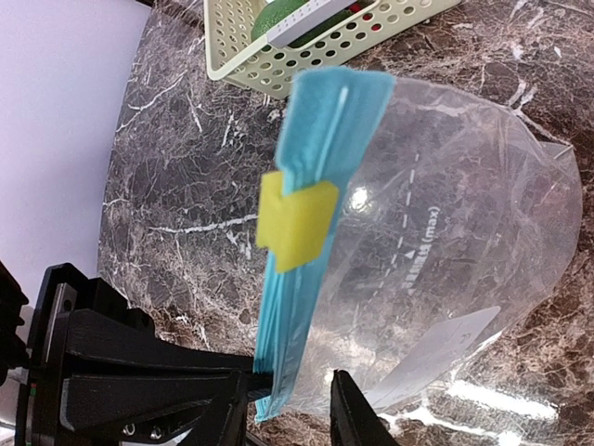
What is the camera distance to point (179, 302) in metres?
0.38

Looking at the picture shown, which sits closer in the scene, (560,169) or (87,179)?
(560,169)

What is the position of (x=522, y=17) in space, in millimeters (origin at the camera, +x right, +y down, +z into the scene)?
(170, -150, 153)

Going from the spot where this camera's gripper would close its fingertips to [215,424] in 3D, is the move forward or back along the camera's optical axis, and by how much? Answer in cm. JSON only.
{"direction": "back", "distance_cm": 3.0}

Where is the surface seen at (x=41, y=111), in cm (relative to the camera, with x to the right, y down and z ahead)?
(-52.6, -23.8, 50.7)

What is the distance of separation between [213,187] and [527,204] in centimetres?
30.3

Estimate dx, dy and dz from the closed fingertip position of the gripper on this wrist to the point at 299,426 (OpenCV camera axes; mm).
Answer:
(10, 134, 159)

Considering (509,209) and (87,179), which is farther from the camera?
(87,179)

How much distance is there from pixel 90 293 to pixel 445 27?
29.2 cm

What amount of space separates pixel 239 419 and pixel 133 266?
0.47m

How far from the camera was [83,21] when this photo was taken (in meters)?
0.53

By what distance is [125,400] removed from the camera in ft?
0.28

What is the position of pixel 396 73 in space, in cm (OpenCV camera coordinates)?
(8.5, -11.7, 22.0)

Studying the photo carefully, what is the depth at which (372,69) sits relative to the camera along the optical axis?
0.766ft

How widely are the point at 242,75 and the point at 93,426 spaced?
0.25m

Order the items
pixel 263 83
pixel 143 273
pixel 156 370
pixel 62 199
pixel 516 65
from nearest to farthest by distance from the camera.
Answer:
1. pixel 156 370
2. pixel 516 65
3. pixel 263 83
4. pixel 143 273
5. pixel 62 199

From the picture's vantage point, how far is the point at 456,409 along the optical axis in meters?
0.17

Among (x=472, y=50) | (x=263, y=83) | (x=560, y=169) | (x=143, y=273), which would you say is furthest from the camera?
(x=143, y=273)

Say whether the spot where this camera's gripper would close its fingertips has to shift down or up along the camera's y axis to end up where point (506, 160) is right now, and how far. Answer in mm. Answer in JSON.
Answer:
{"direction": "up", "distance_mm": 90}

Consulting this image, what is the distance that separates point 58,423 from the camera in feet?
0.25

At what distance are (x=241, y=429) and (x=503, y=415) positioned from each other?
0.597 feet

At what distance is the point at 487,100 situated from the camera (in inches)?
6.91

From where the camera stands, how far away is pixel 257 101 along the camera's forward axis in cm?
31.6

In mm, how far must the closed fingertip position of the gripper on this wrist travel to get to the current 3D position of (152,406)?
47

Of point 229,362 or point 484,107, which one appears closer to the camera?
point 229,362

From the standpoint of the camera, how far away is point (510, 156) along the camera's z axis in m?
0.15

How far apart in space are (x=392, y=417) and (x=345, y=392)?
0.17 metres
